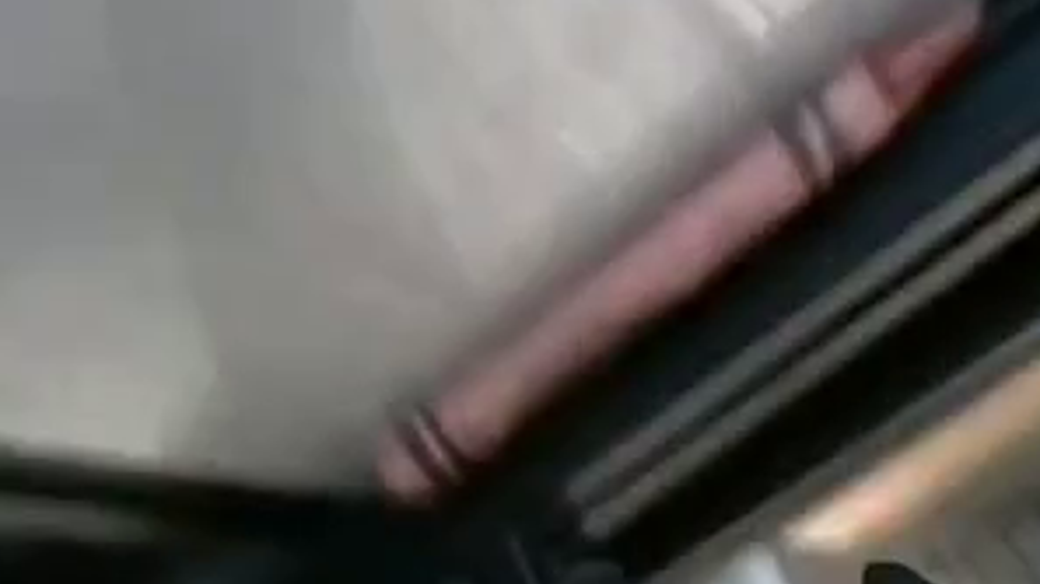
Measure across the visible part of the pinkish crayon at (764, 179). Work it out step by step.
Actual size ≈ 9.6 cm
Edge pixels: (381, 485), (978, 10)
Size in the image = √((978 - 381)² + (485 - 10)²) = 763 px
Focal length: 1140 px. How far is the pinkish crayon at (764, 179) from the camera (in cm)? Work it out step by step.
Depth = focal length · actual size / size in the image = 1140 · 9.6 / 763 = 14.3 cm
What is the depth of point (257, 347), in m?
0.124
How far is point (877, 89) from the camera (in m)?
0.129
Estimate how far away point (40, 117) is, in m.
0.089
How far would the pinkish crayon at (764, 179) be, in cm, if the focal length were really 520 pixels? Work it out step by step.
Depth = focal length · actual size / size in the image = 520 · 9.6 / 763 = 6.5 cm
